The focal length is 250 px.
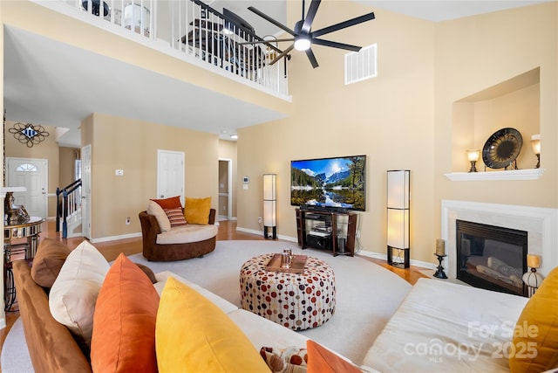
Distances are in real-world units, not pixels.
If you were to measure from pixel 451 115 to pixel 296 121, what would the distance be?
270cm

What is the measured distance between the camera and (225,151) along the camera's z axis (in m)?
7.99

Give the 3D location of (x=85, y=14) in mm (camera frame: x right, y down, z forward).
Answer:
(-1998, -1777, 2588)

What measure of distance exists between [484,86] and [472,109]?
1.54ft

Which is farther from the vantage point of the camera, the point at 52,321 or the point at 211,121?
the point at 211,121

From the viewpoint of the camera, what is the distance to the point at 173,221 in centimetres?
410

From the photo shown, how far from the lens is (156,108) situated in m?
4.55

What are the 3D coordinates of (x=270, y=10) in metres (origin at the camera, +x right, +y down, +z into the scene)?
(-0.19, -3.95, 5.61)

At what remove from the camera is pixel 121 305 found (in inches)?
31.6

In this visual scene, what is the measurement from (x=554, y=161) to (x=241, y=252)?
3.86m

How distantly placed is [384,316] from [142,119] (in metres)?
5.54

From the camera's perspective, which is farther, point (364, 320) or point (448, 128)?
point (448, 128)

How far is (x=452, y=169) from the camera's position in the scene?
3.22m

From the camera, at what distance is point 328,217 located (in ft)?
14.1

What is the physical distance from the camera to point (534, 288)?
7.39ft

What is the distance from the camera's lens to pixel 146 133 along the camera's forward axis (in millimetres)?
5535

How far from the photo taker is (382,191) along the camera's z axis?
3.99m

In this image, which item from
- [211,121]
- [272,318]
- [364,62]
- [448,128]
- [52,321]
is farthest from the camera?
[211,121]

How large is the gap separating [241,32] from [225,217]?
5429 millimetres

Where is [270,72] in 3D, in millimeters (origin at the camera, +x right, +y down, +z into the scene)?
(-177, -2447, 5359)

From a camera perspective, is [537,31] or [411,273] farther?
[411,273]

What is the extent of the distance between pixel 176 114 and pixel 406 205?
14.6 feet

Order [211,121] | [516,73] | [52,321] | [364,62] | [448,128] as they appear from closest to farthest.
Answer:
[52,321] → [516,73] → [448,128] → [364,62] → [211,121]
